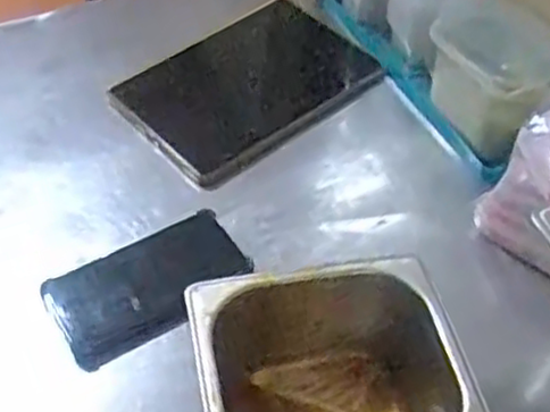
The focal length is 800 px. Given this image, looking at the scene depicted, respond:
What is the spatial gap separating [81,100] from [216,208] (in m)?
0.205

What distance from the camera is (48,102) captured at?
2.659 feet

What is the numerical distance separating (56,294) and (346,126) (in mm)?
330

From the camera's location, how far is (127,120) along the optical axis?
802 mm

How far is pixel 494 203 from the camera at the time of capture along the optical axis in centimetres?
70.9

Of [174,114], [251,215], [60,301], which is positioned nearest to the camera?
[60,301]

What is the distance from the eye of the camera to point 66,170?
761mm

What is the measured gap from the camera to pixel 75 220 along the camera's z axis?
0.716 meters

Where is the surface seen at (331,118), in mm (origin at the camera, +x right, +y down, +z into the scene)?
(57, -88, 810)

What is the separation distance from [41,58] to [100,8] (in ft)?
0.352

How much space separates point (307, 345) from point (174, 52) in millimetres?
395

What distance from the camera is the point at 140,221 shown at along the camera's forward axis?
0.716 meters

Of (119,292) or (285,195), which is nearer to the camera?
(119,292)

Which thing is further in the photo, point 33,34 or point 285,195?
point 33,34

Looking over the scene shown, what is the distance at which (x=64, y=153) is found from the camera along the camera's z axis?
774 mm

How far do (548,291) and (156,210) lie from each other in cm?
35.2

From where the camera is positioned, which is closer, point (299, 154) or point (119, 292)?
point (119, 292)

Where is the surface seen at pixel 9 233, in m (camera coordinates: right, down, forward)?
(-0.237, 0.024, 0.706)

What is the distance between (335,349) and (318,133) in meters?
0.255

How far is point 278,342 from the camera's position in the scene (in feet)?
1.998

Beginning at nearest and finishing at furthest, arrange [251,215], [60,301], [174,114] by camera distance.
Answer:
1. [60,301]
2. [251,215]
3. [174,114]

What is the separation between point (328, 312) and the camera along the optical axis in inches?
23.52

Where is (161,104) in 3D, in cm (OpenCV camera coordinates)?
(-11.8, -10.6, 83.1)
